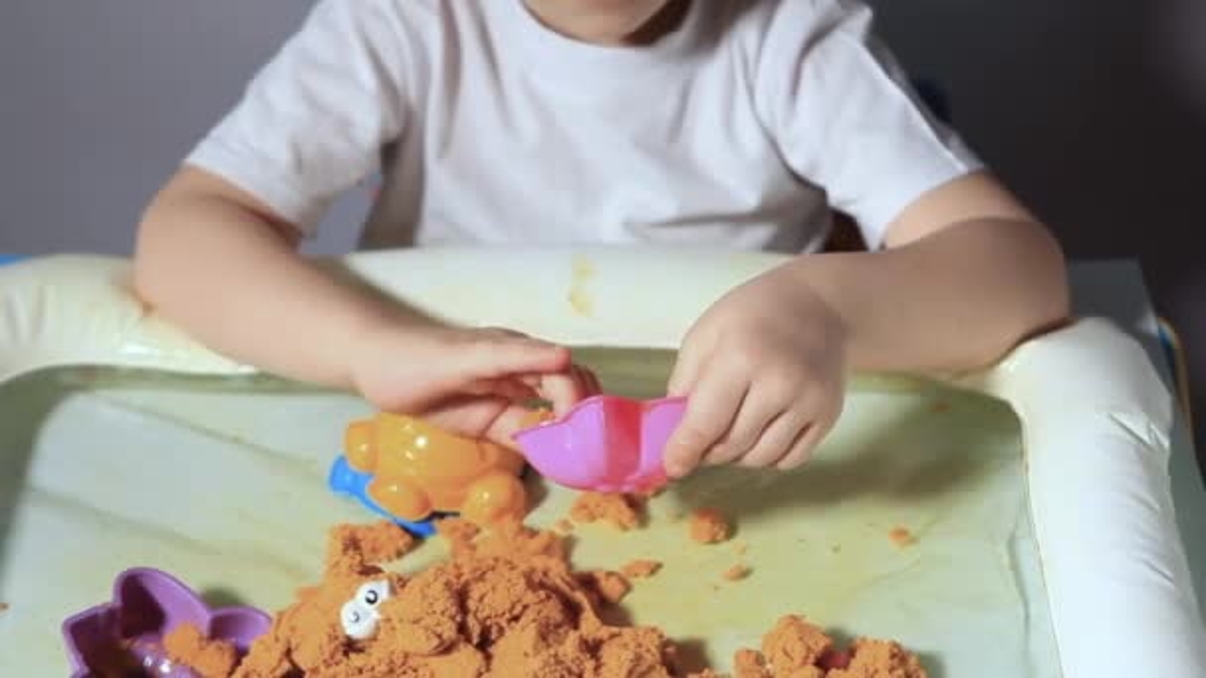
What's the range from the camera to the plastic toy scoop at pixel (x=605, y=445)?
[A] 22 centimeters
[B] 45 centimeters
[C] 11 centimeters
[D] 94 centimeters
[D]
The blue plastic toy at pixel (x=360, y=492) — depth?
[A] 103 centimeters
[B] 48 centimeters
[A]
The plastic toy scoop at pixel (x=605, y=445) and the blue plastic toy at pixel (x=360, y=492): distance?
[A] 15 centimeters
[B] 10 centimeters
[A]
Along the viewing direction, how far away is the point at (x=237, y=151)?
[A] 114 centimeters
[B] 73 centimeters
[A]
Tell me if the point at (x=598, y=94) is beyond 50 centimeters from the camera.
[A] No
[B] Yes
[B]
